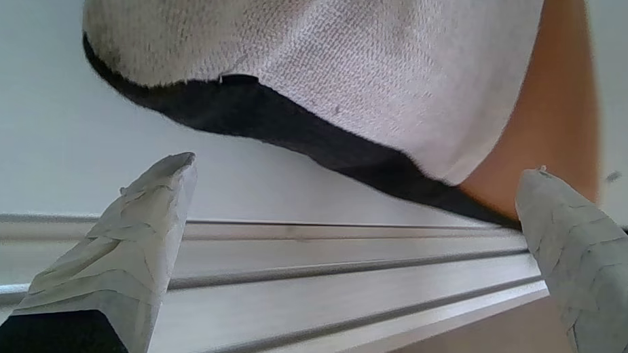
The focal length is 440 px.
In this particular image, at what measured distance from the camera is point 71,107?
215 millimetres

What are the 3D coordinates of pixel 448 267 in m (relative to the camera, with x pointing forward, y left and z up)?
(0.478, -0.146, -0.099)

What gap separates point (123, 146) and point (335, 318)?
19.9 cm

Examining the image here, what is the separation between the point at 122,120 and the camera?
232mm

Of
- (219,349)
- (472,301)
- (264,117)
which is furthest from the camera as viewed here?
(472,301)

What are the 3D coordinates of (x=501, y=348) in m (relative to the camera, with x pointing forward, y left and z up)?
(0.722, -0.311, -0.286)

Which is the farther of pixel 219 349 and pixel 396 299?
pixel 396 299

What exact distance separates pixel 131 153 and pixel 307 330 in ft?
0.560

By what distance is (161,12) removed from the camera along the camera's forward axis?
0.138m

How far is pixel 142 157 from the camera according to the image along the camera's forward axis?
237mm

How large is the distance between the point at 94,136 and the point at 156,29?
0.347 feet

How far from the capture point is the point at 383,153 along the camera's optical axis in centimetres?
23.1

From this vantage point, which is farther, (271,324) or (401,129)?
(271,324)

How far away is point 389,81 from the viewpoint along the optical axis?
19.3cm

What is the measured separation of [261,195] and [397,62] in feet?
0.455

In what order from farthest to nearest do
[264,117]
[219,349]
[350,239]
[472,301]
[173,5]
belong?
1. [472,301]
2. [350,239]
3. [219,349]
4. [264,117]
5. [173,5]

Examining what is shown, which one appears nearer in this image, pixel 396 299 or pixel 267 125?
pixel 267 125

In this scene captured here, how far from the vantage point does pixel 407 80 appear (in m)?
0.199

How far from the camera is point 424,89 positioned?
0.209m

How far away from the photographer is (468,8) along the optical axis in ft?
0.713

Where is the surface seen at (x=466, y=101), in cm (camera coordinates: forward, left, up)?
(23.4, -8.0, 3.9)

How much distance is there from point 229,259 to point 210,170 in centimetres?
5.6

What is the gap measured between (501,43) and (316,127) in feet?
0.416
